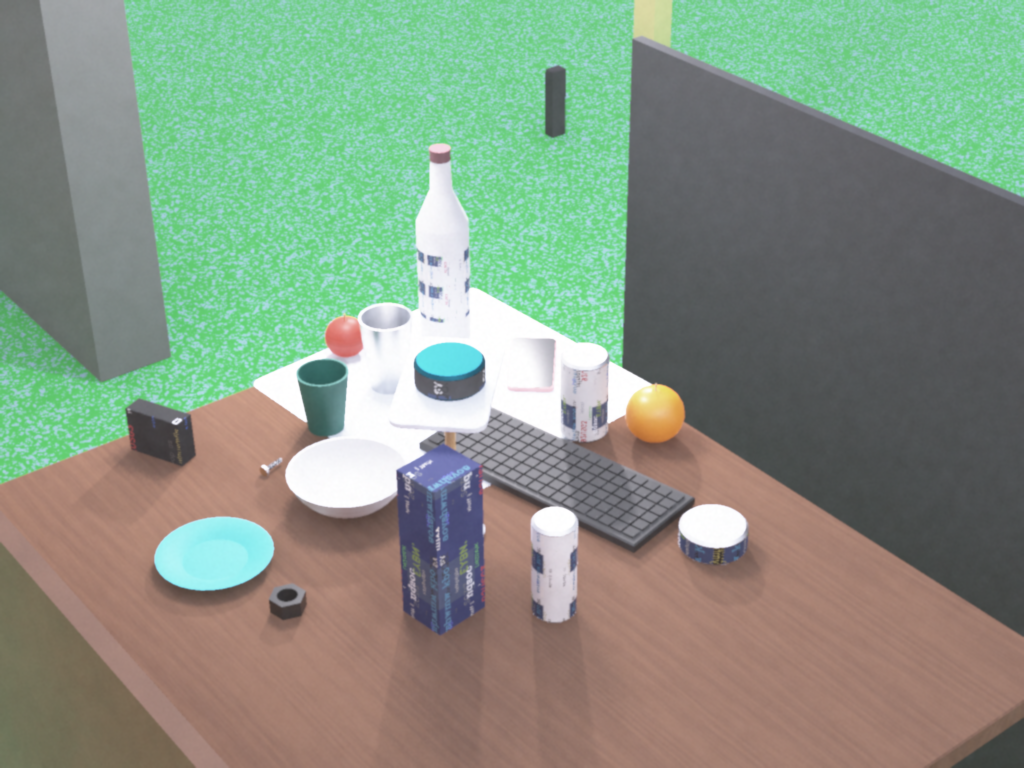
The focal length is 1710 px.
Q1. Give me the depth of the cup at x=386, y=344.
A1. Close to 2.37 m.

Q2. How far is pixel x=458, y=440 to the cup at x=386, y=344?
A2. It comes to 0.18 m.

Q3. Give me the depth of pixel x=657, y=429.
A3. About 2.27 m.

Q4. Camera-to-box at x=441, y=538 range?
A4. Looks like 1.91 m.

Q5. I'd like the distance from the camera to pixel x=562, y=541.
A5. Estimated at 1.93 m.

